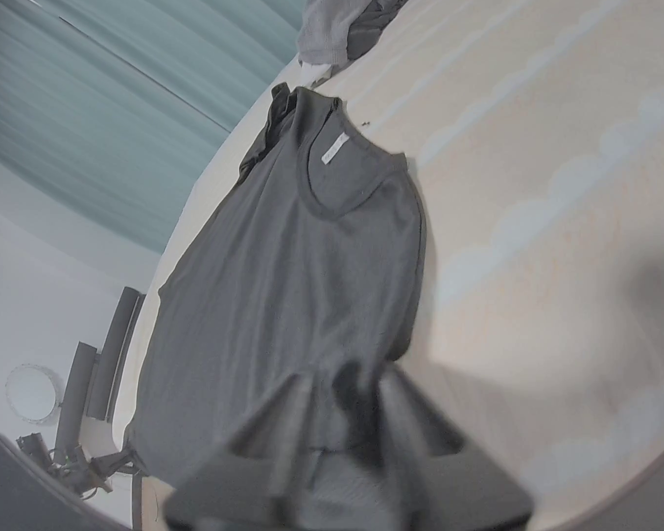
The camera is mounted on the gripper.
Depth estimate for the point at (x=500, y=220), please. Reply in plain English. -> From the viewpoint of this photo, the point at (x=500, y=220) is 3.5 in away.
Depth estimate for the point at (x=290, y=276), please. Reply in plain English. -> From the viewpoint of this photo, the point at (x=290, y=276) is 7.2 in away.
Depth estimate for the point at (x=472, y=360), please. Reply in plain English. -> From the viewpoint of this photo, the point at (x=472, y=360) is 3.2 in away.
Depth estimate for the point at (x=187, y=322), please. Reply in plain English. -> From the viewpoint of this photo, the point at (x=187, y=322) is 12.9 in away.
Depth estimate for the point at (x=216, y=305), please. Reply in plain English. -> From the viewpoint of this photo, the point at (x=216, y=305) is 10.6 in away.
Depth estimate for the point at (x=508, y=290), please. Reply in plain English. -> From the viewpoint of this photo, the point at (x=508, y=290) is 3.1 in away.
